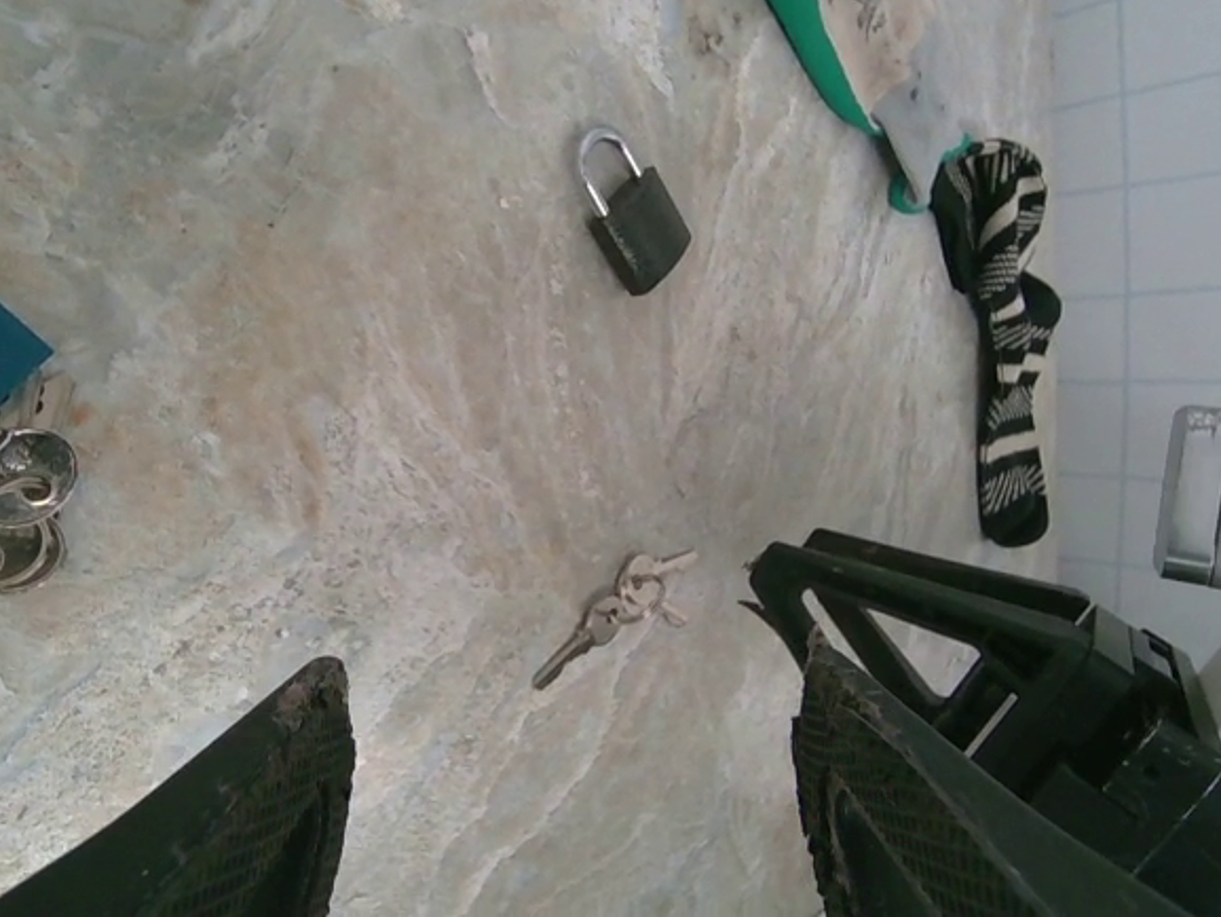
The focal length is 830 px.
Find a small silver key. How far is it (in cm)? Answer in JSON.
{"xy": [603, 620], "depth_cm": 26.3}
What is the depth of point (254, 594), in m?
0.19
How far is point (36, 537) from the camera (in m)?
0.16
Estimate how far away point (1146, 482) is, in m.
0.60
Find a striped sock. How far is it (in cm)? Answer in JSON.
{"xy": [989, 199], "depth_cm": 44.2}
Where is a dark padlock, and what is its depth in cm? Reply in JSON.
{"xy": [641, 231], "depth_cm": 26.0}
